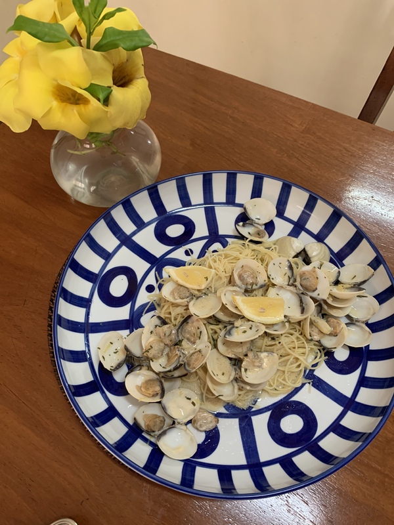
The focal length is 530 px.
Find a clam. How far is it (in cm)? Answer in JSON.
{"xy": [293, 302], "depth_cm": 54.6}
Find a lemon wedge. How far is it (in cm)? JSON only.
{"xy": [261, 308], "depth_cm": 52.3}
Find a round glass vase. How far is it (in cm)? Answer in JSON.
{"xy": [106, 163], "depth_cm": 57.3}
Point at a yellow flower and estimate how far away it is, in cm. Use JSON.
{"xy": [63, 88], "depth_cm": 43.7}
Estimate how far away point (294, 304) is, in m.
0.546
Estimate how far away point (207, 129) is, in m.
0.675
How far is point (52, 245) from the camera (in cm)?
58.8
